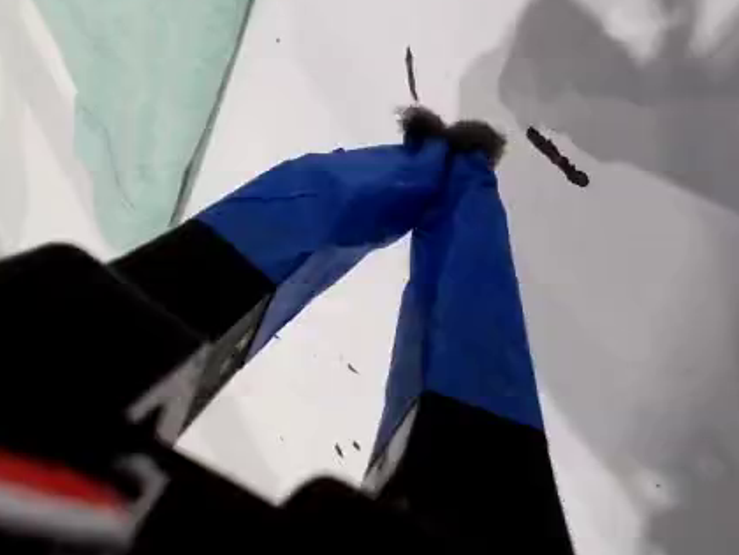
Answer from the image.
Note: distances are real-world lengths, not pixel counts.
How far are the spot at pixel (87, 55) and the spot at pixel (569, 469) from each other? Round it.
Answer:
Approx. 25 centimetres
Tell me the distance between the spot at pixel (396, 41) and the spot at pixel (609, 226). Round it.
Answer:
Approx. 7 centimetres
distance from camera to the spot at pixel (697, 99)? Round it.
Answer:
Approx. 16 centimetres
